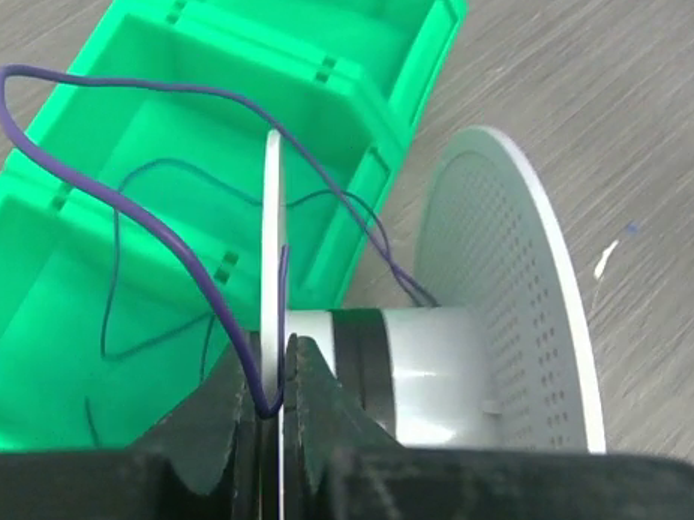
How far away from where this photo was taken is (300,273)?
1.255 feet

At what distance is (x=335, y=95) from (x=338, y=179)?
0.07 meters

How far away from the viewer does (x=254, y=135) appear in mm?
407

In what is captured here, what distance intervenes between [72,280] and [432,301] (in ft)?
0.75

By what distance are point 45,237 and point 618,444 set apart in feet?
1.13

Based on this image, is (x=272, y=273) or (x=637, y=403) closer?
(x=272, y=273)

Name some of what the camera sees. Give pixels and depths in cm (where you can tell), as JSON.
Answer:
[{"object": "pale spool", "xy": [409, 373], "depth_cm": 18.9}, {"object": "cable", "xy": [0, 93]}]

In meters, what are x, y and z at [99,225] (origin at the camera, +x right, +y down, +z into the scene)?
(-0.118, -0.017, 0.298)

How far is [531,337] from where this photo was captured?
0.16 metres

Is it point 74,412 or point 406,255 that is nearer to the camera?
point 74,412

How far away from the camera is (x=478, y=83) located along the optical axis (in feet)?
1.47

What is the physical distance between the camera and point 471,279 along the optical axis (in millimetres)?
199

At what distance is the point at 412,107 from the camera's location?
38.9 cm

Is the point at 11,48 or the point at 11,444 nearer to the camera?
the point at 11,444

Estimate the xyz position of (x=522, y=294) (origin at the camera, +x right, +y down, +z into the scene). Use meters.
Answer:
(0.042, 0.008, 0.164)

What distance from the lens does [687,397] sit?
392 mm

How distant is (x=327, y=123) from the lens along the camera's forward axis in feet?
1.22

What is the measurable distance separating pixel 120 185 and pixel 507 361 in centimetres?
29.0
